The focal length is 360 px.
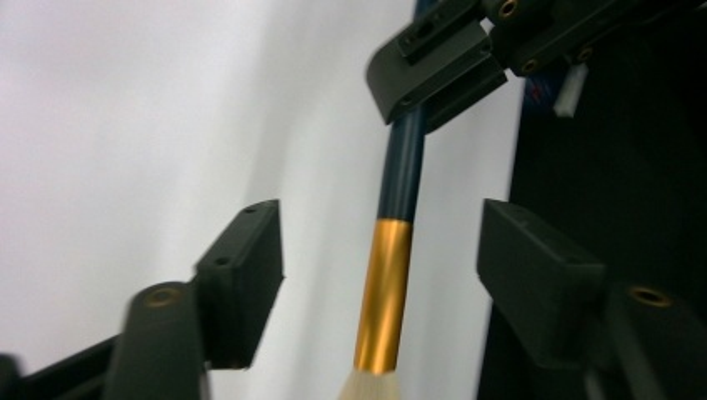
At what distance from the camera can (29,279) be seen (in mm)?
174

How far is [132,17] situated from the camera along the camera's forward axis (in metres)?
0.20

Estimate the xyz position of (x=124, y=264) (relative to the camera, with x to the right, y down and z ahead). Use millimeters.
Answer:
(-116, 33, 183)

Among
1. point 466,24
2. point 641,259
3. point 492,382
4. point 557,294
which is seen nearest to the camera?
point 557,294

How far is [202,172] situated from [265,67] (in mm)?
70

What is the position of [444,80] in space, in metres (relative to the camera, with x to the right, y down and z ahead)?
(0.032, -0.041, 0.125)

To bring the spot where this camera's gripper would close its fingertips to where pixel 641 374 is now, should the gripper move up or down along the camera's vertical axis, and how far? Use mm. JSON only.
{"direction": "down", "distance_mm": 17}

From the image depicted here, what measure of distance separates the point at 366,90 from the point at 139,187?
0.449 feet

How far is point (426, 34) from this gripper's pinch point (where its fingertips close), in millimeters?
65

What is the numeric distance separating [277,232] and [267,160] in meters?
0.10

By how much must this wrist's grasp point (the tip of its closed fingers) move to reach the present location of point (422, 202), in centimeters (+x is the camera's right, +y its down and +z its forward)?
(3.2, -0.5, 10.4)

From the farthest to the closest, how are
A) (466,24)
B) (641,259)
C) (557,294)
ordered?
(641,259)
(466,24)
(557,294)

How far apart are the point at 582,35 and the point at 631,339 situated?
0.355ft

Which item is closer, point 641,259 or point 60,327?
point 60,327

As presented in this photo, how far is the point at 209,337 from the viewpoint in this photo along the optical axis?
77mm

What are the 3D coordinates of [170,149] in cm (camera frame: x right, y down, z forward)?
(-9.7, -2.7, 19.3)

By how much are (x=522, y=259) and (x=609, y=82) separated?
24.8 cm

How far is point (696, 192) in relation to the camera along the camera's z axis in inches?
10.02

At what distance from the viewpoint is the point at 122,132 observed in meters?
0.19

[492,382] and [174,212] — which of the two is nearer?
[174,212]

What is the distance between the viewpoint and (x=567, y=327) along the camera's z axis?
0.224 ft

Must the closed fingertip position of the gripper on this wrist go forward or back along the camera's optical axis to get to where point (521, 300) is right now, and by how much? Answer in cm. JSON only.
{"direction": "back", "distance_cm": 3.3}

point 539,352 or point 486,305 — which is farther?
point 486,305

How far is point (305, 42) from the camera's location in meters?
0.21

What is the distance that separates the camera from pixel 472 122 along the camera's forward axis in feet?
0.76

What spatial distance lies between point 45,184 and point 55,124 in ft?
0.10

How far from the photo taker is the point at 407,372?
0.20 m
